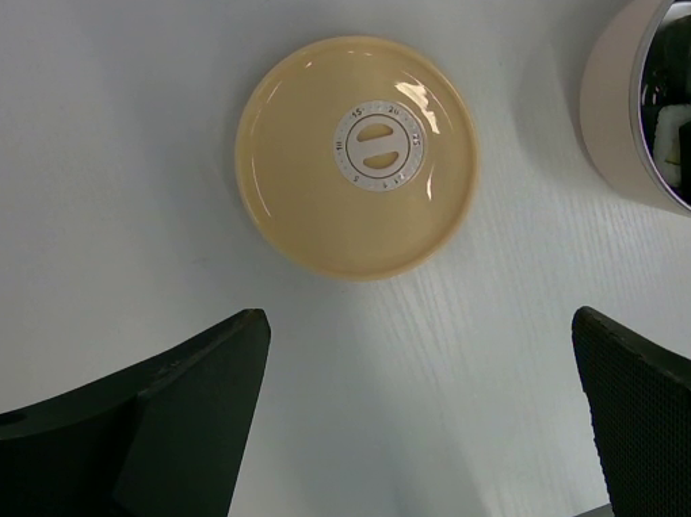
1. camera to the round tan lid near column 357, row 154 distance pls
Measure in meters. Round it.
0.25
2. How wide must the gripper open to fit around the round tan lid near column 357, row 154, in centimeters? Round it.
12
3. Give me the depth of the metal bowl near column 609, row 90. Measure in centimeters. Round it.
24
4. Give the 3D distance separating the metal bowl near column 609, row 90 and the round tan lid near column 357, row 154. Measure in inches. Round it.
5
